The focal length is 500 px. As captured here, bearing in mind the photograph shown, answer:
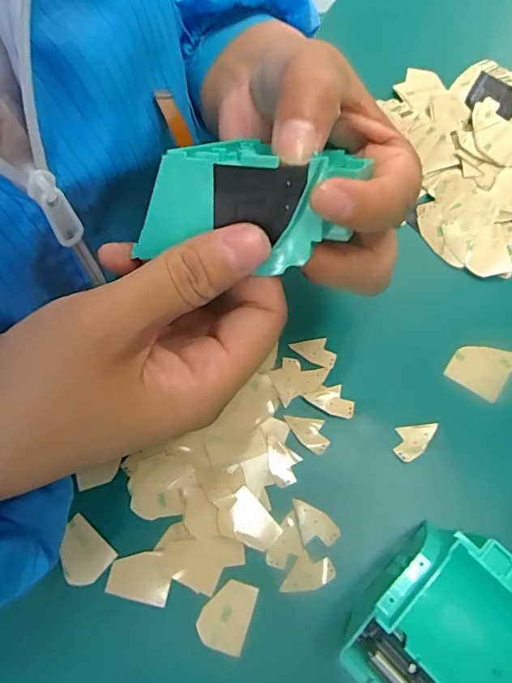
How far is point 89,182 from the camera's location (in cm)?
18.2

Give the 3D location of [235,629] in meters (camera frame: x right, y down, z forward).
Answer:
(-0.010, 0.133, 0.229)

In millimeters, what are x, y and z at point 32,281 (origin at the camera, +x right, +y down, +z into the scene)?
(-84, -23, 186)

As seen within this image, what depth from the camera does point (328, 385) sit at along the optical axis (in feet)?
0.878

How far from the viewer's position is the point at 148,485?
24.8cm

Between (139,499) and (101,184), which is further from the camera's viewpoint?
(139,499)

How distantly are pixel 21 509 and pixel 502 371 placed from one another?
241mm

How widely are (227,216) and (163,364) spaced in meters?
0.054

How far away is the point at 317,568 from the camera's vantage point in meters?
0.237

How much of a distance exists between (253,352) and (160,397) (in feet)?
0.120

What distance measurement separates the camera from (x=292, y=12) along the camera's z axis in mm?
256

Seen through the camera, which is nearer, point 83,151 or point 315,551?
point 83,151

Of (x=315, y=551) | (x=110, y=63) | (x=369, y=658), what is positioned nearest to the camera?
(x=110, y=63)

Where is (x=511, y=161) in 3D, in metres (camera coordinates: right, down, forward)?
(0.157, -0.111, 0.305)

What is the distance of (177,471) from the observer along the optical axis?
0.818 ft

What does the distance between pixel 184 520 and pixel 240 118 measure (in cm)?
19.3

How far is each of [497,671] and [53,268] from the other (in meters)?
0.253

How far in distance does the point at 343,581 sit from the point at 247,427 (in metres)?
0.086

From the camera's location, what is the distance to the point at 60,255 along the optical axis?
193 mm

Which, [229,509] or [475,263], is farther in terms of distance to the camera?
[475,263]

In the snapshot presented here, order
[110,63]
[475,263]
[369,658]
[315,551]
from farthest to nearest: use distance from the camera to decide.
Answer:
[475,263] → [315,551] → [369,658] → [110,63]

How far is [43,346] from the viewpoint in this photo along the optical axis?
0.145 metres

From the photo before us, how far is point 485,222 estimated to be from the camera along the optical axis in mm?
290
